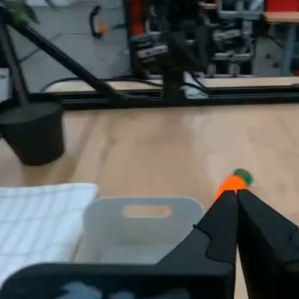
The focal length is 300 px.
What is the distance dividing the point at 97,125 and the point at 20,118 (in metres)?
0.173

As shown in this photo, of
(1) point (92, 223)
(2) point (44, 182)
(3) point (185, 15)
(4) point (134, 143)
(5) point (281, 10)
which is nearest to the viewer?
(1) point (92, 223)

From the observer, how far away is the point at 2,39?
19.03 inches

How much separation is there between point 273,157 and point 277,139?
0.062m

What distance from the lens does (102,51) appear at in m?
3.120

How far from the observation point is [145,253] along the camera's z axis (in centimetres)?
37.7

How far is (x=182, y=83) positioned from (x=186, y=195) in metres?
0.317

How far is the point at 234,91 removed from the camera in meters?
0.716

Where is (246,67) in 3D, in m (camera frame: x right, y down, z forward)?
(0.694, -0.593, 2.045)

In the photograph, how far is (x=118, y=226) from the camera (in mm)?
379

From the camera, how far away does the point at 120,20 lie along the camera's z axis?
2.510 m

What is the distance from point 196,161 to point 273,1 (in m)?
1.831

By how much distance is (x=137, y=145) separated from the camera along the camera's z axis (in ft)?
1.898

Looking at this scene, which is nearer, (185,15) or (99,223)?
(99,223)

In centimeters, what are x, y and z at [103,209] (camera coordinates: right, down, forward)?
(-5.2, 7.1, 36.4)

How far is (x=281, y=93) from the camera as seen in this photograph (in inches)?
27.23

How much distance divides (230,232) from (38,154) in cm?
51.3

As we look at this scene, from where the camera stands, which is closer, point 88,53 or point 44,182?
point 44,182

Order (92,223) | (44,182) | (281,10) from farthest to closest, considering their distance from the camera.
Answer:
(281,10), (44,182), (92,223)

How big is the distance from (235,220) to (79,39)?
3767 mm

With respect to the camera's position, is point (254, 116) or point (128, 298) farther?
point (254, 116)

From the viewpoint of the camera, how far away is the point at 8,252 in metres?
0.392

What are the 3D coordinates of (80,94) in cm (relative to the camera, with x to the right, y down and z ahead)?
(-15.9, -12.9, 74.2)
